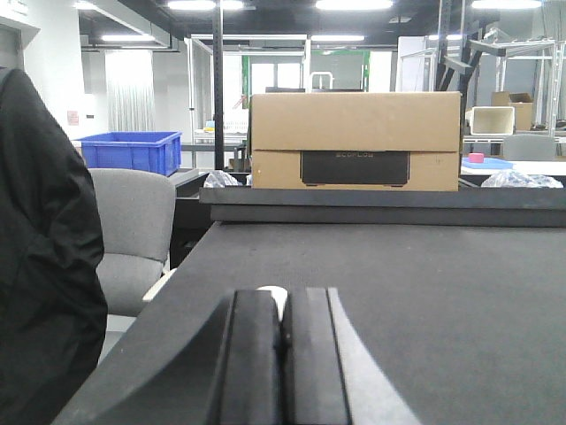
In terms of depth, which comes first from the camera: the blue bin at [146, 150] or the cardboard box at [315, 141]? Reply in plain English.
When the blue bin at [146, 150] and the cardboard box at [315, 141] are compared by distance to the camera, the closer is the cardboard box.
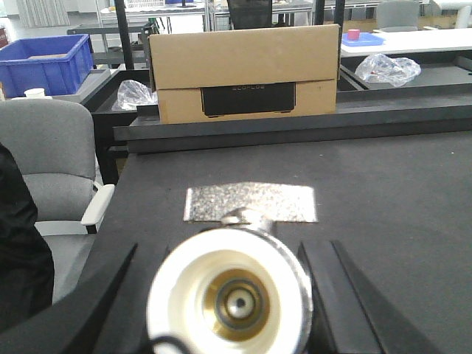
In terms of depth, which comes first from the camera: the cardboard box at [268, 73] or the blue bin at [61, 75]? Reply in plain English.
When the cardboard box at [268, 73] and the blue bin at [61, 75] are compared by distance to the camera, the closer is the cardboard box.
